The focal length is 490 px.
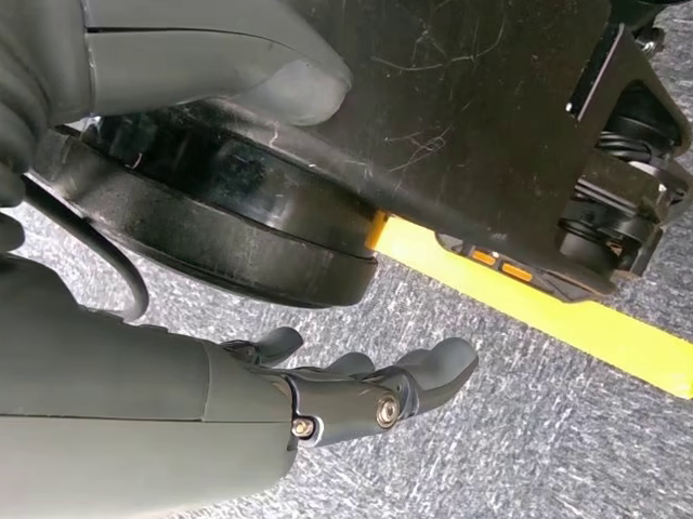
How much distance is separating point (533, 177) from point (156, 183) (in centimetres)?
11.8

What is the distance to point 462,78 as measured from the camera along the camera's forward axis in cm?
13.7

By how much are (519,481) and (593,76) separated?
0.467 metres

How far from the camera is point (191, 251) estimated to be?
12.8 centimetres

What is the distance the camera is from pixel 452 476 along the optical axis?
541 millimetres

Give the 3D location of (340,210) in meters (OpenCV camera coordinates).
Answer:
(-0.002, -0.014, 0.142)

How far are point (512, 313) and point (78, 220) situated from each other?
18.78 inches

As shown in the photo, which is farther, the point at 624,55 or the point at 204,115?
the point at 624,55

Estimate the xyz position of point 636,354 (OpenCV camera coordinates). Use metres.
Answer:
(0.285, 0.093, 0.473)

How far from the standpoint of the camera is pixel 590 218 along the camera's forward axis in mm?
209

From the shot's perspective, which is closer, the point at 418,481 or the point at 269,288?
the point at 269,288

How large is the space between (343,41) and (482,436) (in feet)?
1.656

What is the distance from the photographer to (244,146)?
0.409 ft

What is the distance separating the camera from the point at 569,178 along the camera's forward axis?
17.1 cm

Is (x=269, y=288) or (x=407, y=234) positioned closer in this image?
(x=269, y=288)

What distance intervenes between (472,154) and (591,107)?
0.055 metres

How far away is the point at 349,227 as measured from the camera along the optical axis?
0.484ft

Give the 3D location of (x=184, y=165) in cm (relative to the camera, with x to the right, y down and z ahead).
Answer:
(-4.2, -2.4, 12.6)

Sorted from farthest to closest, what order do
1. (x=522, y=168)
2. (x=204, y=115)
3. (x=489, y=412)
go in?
(x=489, y=412) → (x=522, y=168) → (x=204, y=115)

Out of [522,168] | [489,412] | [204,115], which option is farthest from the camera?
[489,412]

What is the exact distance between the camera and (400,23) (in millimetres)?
123

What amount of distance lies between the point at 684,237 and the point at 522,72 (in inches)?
16.83

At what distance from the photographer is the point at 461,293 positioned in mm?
559
